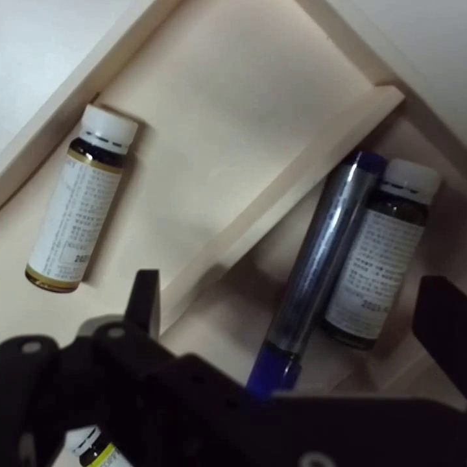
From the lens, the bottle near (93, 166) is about 18.7 centimetres away.
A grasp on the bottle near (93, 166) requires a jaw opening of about 2.2 centimetres.
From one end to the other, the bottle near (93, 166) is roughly 7.7 centimetres.
